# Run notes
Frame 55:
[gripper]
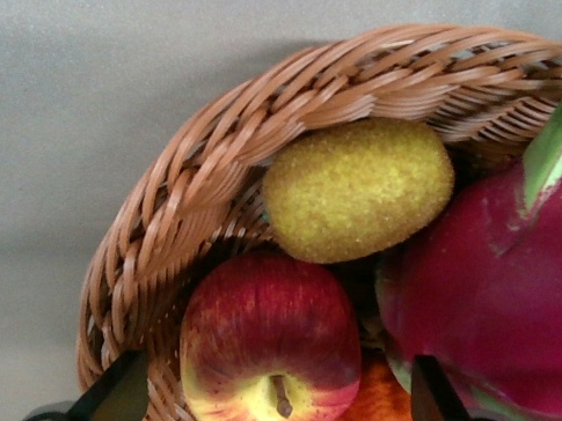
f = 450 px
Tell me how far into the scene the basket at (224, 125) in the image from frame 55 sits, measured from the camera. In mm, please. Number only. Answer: 128
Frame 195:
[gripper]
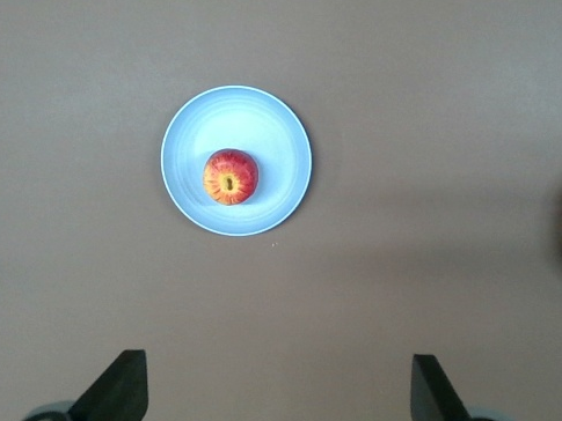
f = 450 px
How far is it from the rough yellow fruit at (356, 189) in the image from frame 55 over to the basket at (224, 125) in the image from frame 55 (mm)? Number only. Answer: 44
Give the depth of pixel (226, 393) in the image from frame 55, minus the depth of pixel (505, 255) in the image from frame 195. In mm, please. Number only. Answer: -472
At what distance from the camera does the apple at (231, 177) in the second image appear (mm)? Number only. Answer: 563
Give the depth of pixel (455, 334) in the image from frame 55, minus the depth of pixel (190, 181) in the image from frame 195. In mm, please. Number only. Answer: -482
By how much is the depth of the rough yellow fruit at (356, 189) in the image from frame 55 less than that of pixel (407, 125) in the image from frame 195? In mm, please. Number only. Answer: 464
